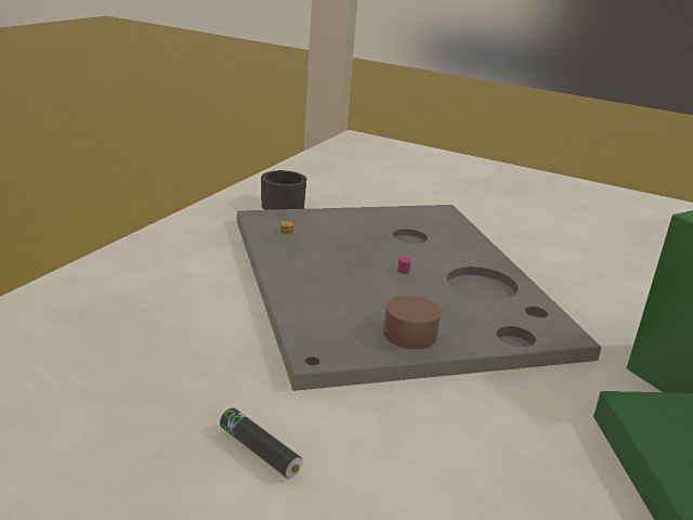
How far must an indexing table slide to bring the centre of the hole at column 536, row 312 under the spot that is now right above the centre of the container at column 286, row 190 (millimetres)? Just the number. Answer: 233
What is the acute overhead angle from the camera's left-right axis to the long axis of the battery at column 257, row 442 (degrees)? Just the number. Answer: 43
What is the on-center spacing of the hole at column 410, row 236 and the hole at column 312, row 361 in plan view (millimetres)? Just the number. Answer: 179
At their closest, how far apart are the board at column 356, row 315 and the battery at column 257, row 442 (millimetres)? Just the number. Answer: 36
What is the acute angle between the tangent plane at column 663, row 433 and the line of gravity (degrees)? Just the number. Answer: 90
